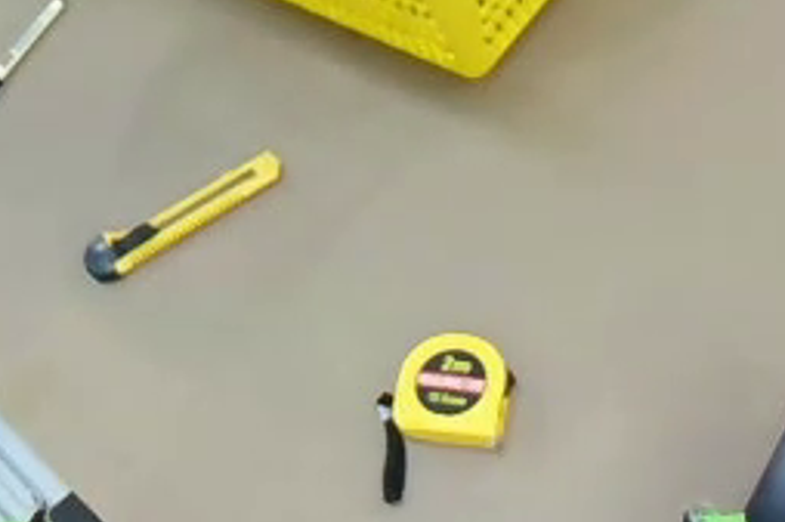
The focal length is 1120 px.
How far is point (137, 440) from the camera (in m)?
0.651
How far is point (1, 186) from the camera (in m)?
0.808
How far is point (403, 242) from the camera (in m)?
0.672
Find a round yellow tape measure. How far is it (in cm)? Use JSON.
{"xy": [455, 381], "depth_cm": 58.3}
